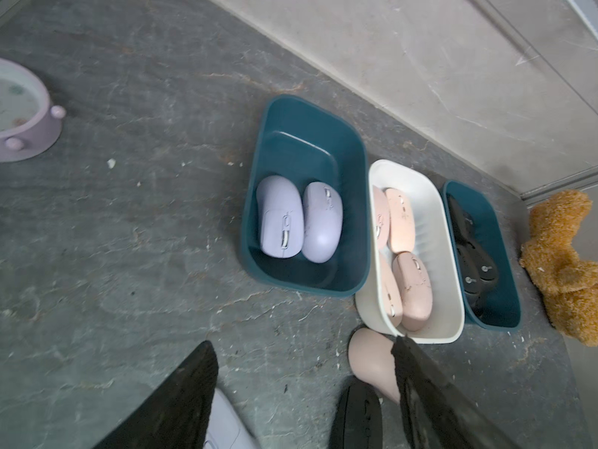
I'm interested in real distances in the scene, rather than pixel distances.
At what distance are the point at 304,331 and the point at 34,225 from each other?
29.4cm

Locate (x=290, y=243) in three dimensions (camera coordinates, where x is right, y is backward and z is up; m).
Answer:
(-0.010, -0.316, -0.021)

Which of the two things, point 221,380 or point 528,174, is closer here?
point 221,380

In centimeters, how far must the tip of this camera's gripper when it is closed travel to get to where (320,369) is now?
25.0

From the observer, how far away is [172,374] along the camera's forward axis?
80 mm

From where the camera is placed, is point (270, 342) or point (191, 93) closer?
point (270, 342)

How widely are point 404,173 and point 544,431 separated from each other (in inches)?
20.29

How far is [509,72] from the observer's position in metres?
0.476

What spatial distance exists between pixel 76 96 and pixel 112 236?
0.535ft

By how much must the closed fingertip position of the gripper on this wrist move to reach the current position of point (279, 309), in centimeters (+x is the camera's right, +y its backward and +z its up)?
(-2.7, -21.8, -5.0)

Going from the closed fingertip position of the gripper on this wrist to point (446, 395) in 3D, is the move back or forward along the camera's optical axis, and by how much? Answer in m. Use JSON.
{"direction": "back", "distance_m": 0.032}

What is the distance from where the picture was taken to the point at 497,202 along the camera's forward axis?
25.72 inches

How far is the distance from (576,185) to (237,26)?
0.940 metres

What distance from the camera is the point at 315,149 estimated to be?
414 millimetres

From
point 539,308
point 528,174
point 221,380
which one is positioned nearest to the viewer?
point 221,380

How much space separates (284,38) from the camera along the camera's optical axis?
48.7 cm

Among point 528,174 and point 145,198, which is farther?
point 528,174

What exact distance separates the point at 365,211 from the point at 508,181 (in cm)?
67.9

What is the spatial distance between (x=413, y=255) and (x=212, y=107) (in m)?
0.379

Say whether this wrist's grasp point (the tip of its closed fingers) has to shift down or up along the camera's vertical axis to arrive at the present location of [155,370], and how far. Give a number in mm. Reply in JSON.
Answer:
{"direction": "down", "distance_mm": 82}

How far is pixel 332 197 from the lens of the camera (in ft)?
1.191

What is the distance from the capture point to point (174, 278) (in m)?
0.277

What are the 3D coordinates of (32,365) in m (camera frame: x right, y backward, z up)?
(-0.217, -0.216, -0.107)

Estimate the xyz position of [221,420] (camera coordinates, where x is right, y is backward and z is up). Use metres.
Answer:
(-0.069, -0.232, -0.162)

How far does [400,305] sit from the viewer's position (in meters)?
0.368

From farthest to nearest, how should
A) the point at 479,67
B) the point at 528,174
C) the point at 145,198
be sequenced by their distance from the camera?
the point at 528,174, the point at 479,67, the point at 145,198

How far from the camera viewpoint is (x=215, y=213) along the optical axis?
0.317 m
